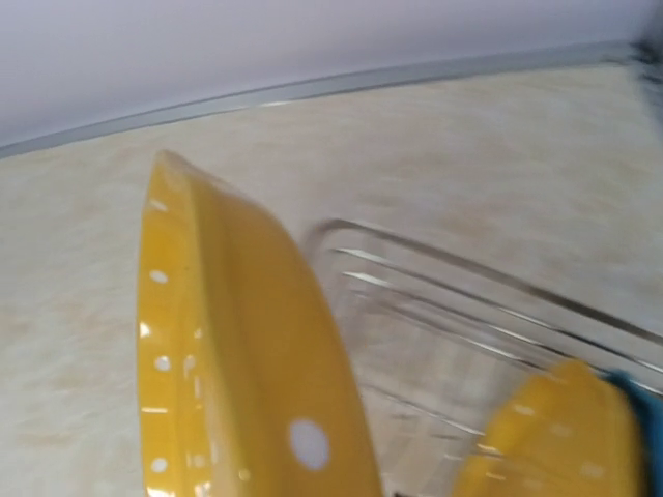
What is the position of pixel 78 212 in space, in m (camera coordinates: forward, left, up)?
(0.514, 0.256, 0.037)

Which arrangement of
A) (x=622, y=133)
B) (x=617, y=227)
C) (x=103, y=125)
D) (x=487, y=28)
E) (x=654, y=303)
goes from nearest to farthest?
(x=654, y=303)
(x=617, y=227)
(x=622, y=133)
(x=487, y=28)
(x=103, y=125)

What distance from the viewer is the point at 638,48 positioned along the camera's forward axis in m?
0.53

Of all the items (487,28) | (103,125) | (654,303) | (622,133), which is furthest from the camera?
(103,125)

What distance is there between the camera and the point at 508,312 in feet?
1.34

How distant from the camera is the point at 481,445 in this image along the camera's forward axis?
1.160 feet

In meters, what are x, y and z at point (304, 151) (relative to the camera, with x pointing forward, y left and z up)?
(0.506, 0.022, 0.094)

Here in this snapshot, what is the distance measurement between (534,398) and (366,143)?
29.3 centimetres

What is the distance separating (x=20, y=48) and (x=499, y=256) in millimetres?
505

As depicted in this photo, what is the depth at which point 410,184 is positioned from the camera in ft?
1.55

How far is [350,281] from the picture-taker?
17.35 inches

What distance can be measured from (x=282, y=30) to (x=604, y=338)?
409 millimetres

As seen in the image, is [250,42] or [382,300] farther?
[250,42]

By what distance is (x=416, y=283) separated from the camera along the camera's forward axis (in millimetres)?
432

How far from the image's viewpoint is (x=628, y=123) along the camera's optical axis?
18.60 inches

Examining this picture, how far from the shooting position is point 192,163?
520 millimetres

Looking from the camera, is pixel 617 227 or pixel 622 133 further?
pixel 622 133

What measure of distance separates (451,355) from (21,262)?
1.405 feet

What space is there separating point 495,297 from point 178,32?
387 millimetres

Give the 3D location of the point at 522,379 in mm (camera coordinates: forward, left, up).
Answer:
(384, -150, -100)

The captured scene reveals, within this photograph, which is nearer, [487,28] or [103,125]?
[487,28]

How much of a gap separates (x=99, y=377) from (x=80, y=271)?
0.362ft

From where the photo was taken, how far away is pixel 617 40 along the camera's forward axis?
21.06 inches
